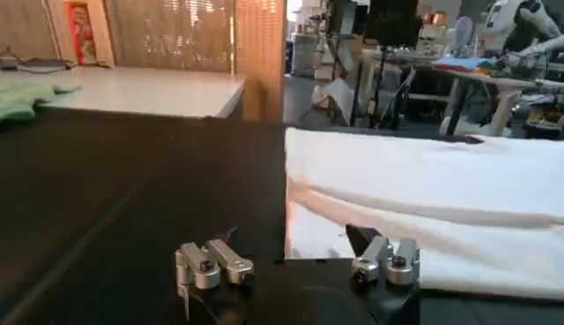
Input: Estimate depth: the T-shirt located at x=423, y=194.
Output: around 13.4 inches
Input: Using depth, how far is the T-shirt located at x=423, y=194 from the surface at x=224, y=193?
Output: around 9.1 inches
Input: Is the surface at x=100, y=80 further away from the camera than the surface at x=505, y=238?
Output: yes
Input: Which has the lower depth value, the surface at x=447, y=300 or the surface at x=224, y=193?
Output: the surface at x=447, y=300
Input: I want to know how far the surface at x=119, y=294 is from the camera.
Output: around 8.0 inches
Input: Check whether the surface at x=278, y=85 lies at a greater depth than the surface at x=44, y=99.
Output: yes
